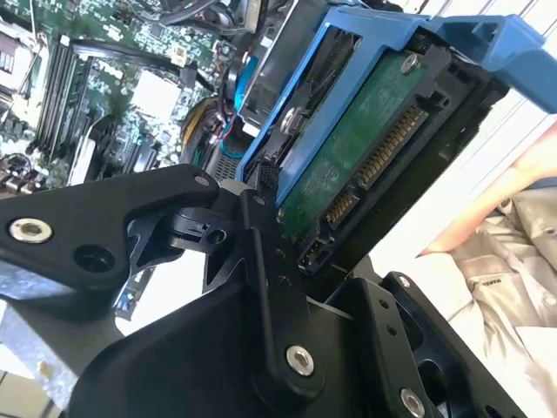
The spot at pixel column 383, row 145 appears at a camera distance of 9 cm.
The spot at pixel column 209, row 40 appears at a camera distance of 37 cm.
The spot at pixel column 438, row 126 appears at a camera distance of 9 cm.
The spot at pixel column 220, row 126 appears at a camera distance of 39 cm.
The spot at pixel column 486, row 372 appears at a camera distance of 9 cm.
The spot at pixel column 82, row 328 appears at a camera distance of 6 cm.
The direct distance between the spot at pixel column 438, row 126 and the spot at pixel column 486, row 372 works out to 7 cm.
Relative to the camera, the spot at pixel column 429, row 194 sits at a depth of 50 cm.
